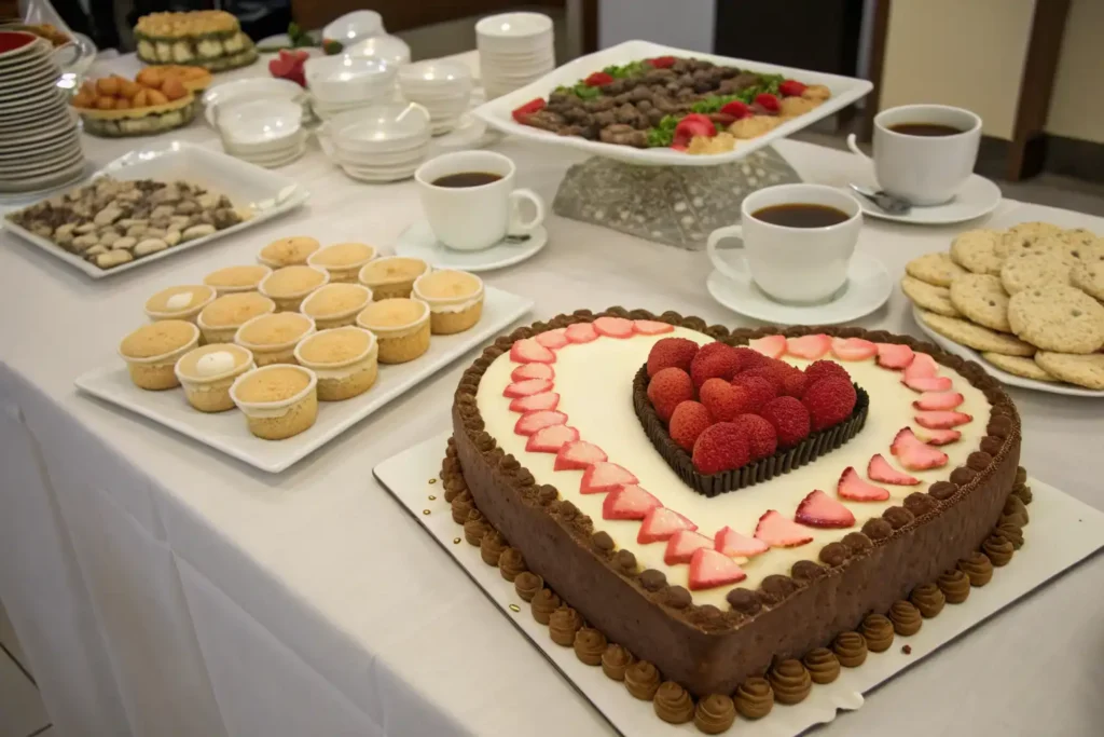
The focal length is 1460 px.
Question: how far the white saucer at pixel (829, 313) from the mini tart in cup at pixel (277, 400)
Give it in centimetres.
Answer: About 40.1 centimeters apart.

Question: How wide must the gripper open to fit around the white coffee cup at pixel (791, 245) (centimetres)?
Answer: 8.5 centimeters, roughly.

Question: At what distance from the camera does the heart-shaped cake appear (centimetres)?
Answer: Its depth is about 79.1 centimeters.

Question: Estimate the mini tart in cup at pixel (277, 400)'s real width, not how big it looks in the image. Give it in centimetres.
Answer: About 5.6 centimeters.

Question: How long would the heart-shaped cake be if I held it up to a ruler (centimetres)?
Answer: Maybe 31.0 centimeters.

